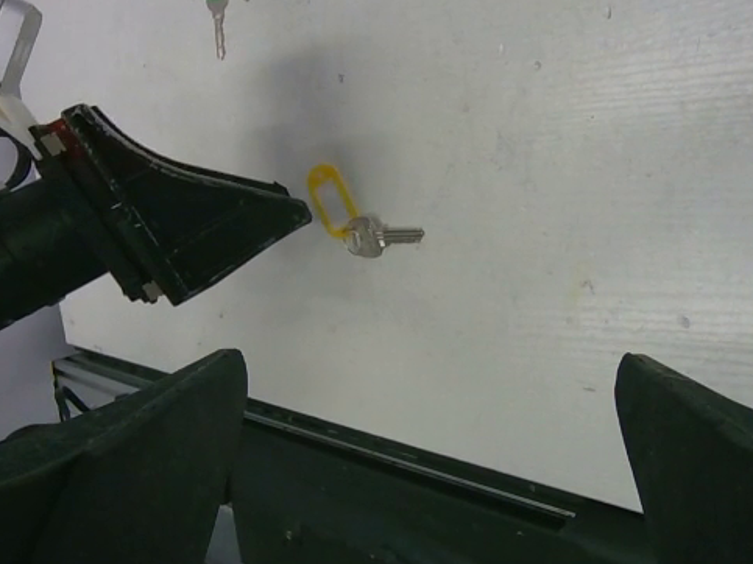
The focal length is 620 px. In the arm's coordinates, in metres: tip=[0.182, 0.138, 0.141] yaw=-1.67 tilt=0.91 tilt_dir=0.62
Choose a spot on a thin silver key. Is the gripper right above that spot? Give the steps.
Thin silver key: pixel (219, 5)
Spot straight below the gripper: (656, 270)
Offset right in the image ~ -0.315 m
Offset up in the image ~ 0.143 m
Image right, in the arm's axes = (cos(yaw), sin(yaw)) = (cos(-1.67), sin(-1.67)) = (-0.099, -0.995)
Image up, in the arm's axes = (-sin(yaw), cos(yaw)) = (0.995, -0.099)
Move = offset right * image right + offset up * image up = -0.315 * (-0.099, -0.995) + 0.143 * (0.995, -0.099) = (0.173, 0.299) m
Goal = tip + move = (0.182, 0.138) + (0.173, 0.299) = (0.355, 0.437) m
Distance to move = sqrt(0.173**2 + 0.299**2) = 0.345 m
Lined up (within 0.02 m)? 0.345 >= 0.02, so no
